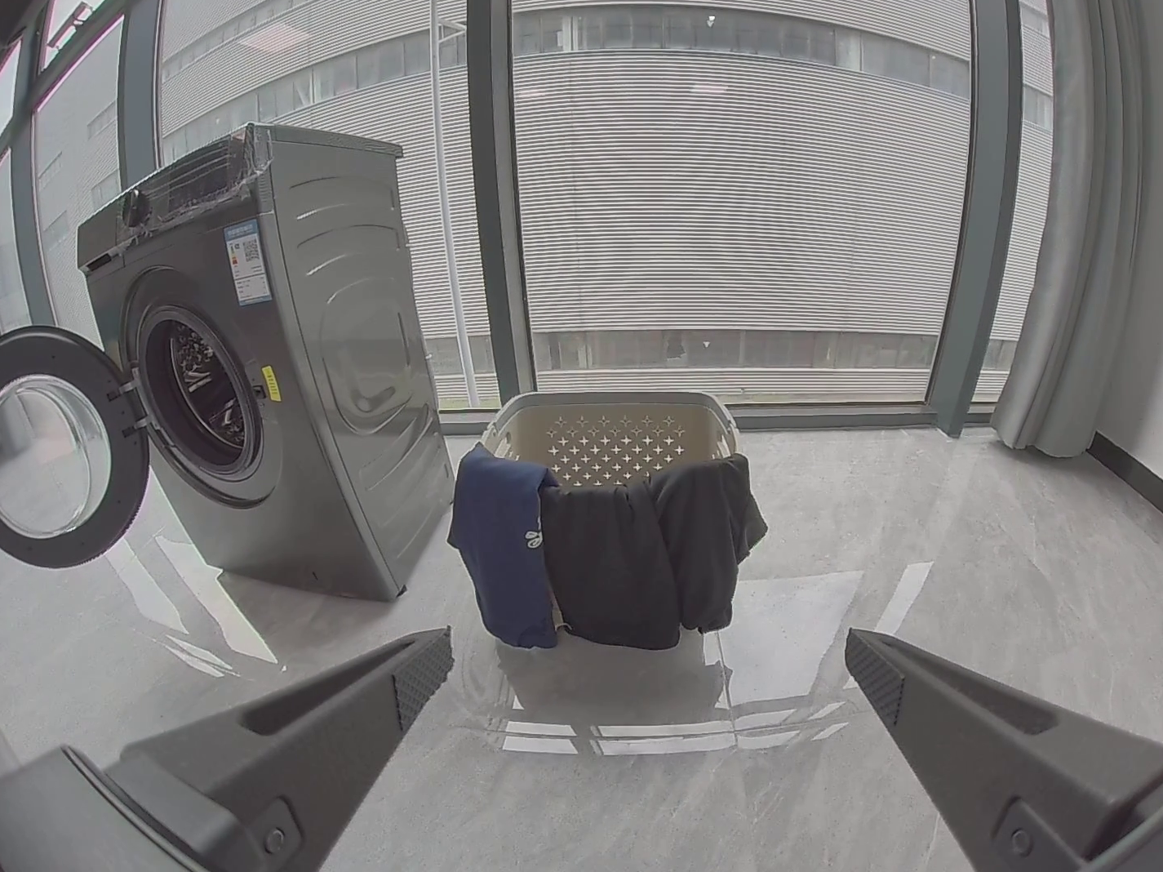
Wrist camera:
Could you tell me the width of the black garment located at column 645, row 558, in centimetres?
It measures about 30.2 cm.

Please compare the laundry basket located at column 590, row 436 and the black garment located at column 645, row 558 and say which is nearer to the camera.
Looks like the black garment.

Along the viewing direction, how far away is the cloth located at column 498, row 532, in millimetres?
The depth is 538 mm.

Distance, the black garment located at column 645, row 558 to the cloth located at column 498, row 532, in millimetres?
Estimated: 200 mm.

